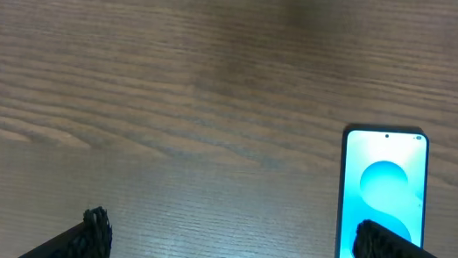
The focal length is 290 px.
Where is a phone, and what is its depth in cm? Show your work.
Position in the image: (384, 164)
Edge pixels: (338, 208), (424, 213)
Apparent span = sqrt((424 - 338)^2 + (213 - 208)^2) = 86 px
True span ≈ 7.6 cm
Distance from the camera = focal length * true span / apparent span = 290 * 7.6 / 86 = 25.6 cm
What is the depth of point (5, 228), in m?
0.27
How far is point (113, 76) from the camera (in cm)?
27.2
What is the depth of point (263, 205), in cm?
26.7
